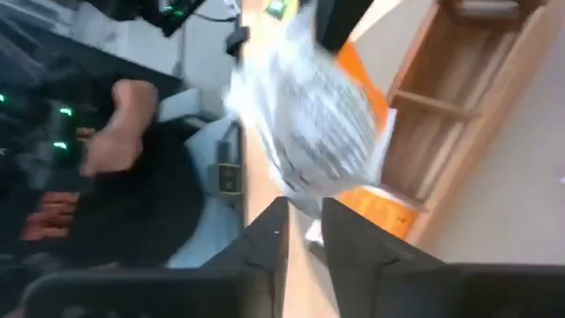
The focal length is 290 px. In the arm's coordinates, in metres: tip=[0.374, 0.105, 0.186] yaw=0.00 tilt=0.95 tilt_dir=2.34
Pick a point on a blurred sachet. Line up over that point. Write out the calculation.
Blurred sachet: at (322, 132)
Spot straight below the gripper: (433, 223)
Gap right in the picture ≈ 0.009 m (as if seen from straight overhead; perspective puts the point's pixel left of the landing spot)
Gap up in the picture ≈ 0.028 m
Picture right, in the arm's axes = (cos(yaw), sin(yaw)) = (cos(0.00), sin(0.00)) = (1.000, 0.000)
Picture up, in the arm's axes = (-sin(yaw), cos(yaw)) = (0.000, 1.000)
Move = gap right × picture right + gap up × picture up = 0.009 × (1.000, 0.000) + 0.028 × (0.000, 1.000) = (0.009, 0.028) m
Goal = tip + move = (0.374, 0.105) + (0.009, 0.028) = (0.383, 0.133) m
Distance to move = √(0.009² + 0.028²) = 0.029 m
Lined up before the move (within 0.02 m)? 0.029 ≥ 0.02, so no
